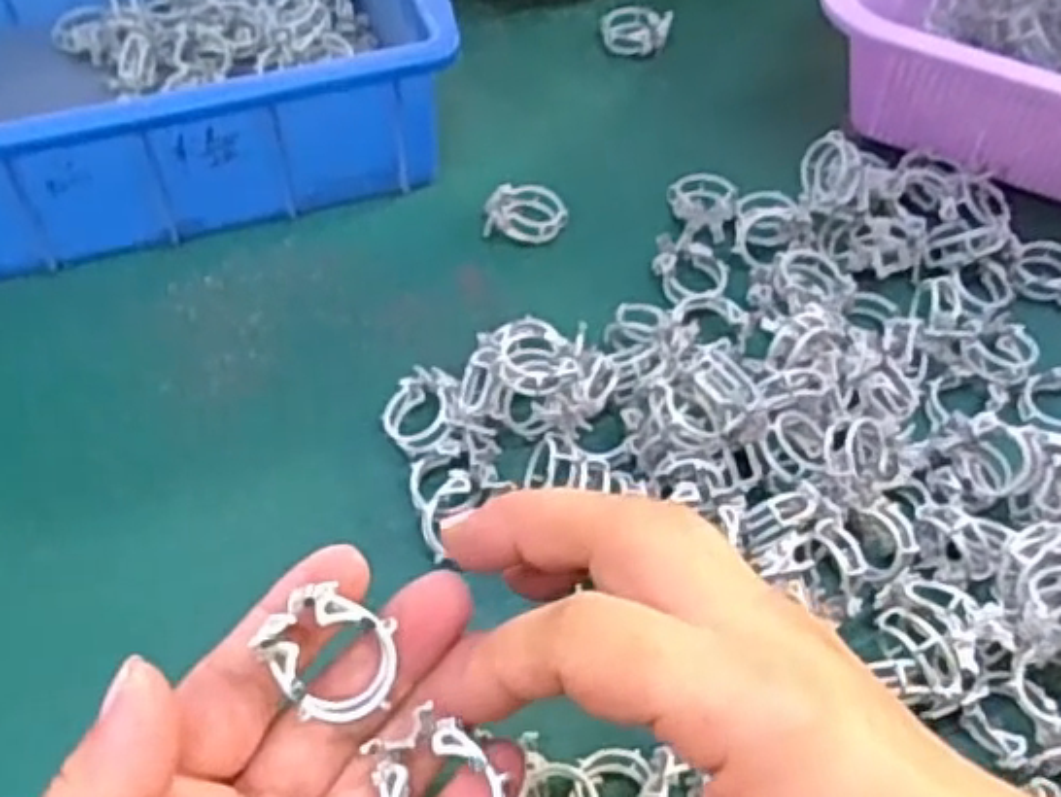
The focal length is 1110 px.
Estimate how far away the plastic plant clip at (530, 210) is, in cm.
45.2
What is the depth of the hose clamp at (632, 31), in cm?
52.6
